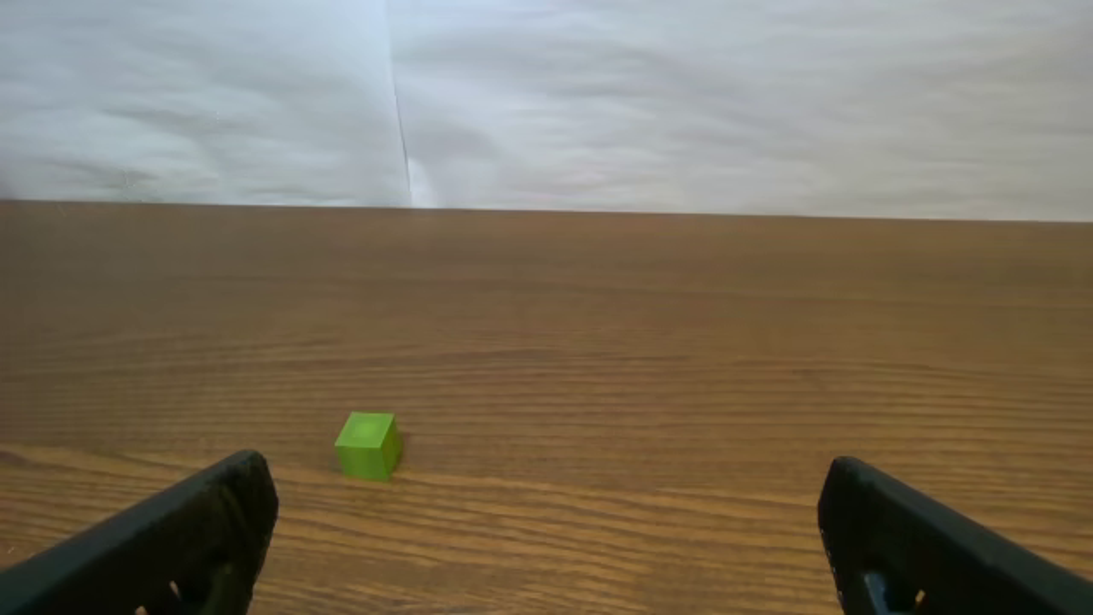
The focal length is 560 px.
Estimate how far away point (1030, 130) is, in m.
0.53
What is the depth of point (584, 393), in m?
0.38
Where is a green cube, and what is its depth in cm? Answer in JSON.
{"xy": [369, 443], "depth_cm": 30.6}
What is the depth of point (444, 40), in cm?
54.9
